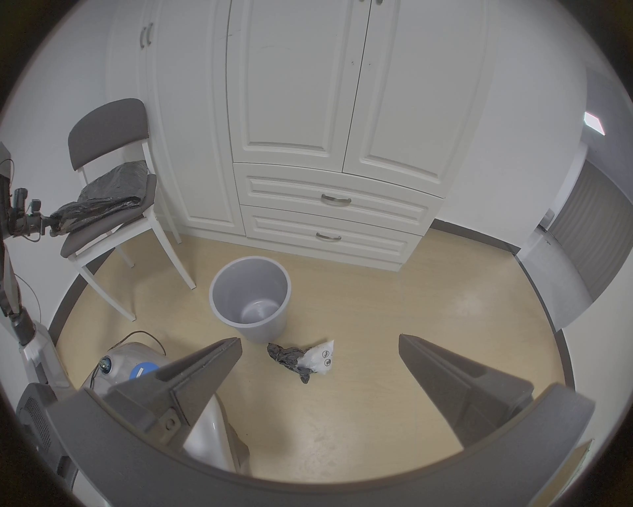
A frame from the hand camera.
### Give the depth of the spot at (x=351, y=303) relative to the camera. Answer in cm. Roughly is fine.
71 centimeters

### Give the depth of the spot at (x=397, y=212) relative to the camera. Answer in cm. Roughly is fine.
60 centimeters

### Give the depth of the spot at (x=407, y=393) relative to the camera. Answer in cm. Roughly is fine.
46 centimeters

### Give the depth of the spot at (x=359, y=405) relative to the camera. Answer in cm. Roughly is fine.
44 centimeters

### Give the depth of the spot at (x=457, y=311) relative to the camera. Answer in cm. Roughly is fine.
71 centimeters

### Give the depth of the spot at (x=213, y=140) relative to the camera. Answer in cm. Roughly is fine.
49 centimeters

